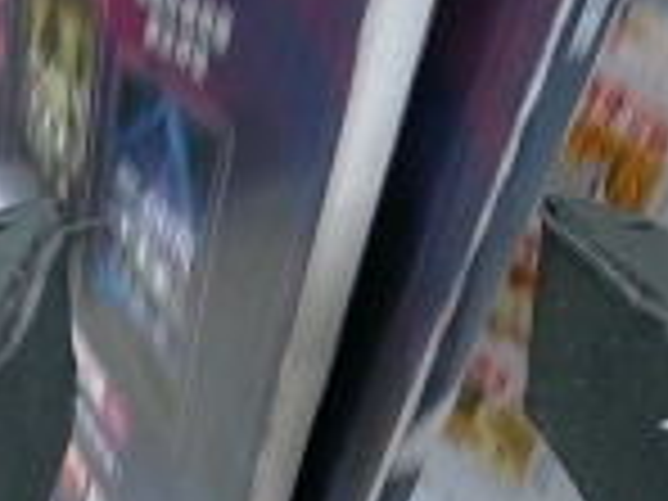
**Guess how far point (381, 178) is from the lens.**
0.119 m

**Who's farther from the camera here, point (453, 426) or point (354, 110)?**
point (453, 426)

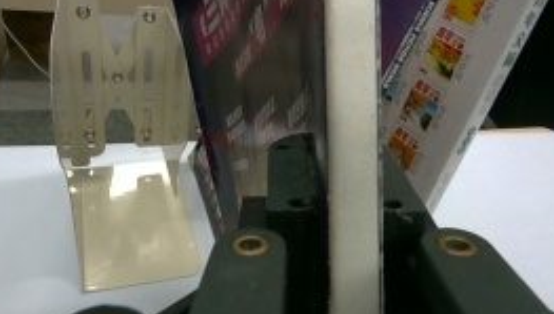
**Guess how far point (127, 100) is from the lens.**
0.397 m

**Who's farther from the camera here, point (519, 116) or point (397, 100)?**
point (519, 116)

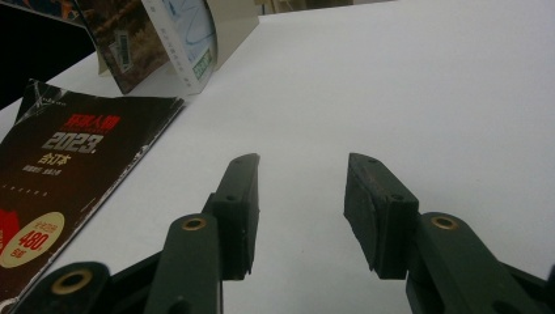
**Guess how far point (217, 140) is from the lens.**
0.237 m

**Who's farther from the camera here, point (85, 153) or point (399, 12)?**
point (399, 12)

